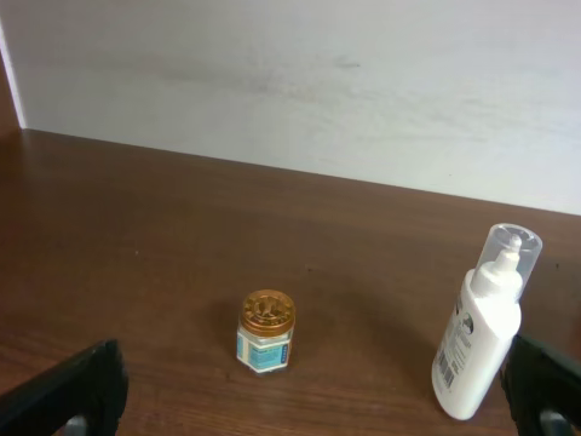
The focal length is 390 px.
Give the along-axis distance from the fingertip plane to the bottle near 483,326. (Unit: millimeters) Approx. 109 millimeters.
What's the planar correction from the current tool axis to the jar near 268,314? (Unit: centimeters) 3.6 centimeters to the left, then 11.0 centimeters down.
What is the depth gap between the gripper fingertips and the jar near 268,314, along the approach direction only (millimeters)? Approx. 148 millimeters.
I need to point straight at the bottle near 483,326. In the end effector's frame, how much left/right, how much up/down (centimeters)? 9.8 centimeters to the right, then 8.7 centimeters down.
